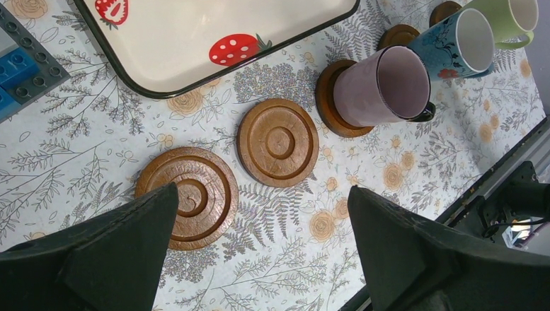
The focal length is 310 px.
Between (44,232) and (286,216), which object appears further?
(286,216)

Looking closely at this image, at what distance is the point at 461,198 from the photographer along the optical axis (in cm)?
54.6

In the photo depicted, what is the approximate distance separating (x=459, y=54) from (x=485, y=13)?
0.159 m

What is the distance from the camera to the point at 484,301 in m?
0.062

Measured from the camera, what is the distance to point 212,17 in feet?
1.153

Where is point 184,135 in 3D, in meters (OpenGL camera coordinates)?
(-0.100, 0.022, -0.332)

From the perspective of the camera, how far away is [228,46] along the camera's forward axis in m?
0.359

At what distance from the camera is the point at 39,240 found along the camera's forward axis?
7.8cm

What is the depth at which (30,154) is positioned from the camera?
269 mm

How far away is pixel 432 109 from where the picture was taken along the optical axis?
39.2 centimetres

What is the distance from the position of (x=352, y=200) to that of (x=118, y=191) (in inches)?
9.73

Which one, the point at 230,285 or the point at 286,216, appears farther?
the point at 286,216

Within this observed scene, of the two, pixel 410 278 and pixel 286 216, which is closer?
pixel 410 278

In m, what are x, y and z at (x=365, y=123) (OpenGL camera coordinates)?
(0.118, 0.042, -0.400)

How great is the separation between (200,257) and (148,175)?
107 mm

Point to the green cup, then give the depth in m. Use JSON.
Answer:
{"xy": [510, 12], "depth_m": 0.441}

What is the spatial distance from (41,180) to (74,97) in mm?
83

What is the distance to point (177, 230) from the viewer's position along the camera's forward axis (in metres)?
0.314
